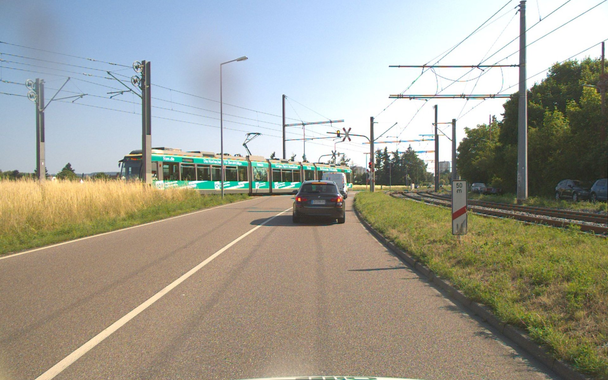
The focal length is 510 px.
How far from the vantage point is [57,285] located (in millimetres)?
7296

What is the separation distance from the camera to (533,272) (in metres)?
6.56

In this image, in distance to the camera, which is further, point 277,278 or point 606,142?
point 606,142

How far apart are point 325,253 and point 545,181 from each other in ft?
126

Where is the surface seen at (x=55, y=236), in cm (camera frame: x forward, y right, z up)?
(1271, -630, -117)

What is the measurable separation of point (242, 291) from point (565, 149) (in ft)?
134

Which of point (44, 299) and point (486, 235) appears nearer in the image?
point (44, 299)

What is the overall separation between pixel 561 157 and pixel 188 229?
35320mm

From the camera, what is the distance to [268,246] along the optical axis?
1155 cm

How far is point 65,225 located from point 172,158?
21349mm

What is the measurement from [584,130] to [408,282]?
33.5 meters

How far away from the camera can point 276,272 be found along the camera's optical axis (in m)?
8.38

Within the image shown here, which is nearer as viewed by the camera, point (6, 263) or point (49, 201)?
point (6, 263)

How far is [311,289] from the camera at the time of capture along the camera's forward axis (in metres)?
7.17

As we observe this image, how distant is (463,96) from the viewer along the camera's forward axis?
29305mm

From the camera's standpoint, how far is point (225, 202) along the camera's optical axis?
97.3ft

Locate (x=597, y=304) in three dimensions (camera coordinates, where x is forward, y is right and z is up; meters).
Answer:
(5.01, 2.83, -1.10)

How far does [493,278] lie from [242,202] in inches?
991

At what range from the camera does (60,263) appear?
29.9 feet

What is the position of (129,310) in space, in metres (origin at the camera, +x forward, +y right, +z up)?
(5.95, -2.09, -1.37)

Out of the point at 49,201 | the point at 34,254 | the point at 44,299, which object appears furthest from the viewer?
the point at 49,201

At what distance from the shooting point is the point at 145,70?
2735 cm

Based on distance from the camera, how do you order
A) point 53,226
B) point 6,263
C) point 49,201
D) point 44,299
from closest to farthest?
1. point 44,299
2. point 6,263
3. point 53,226
4. point 49,201
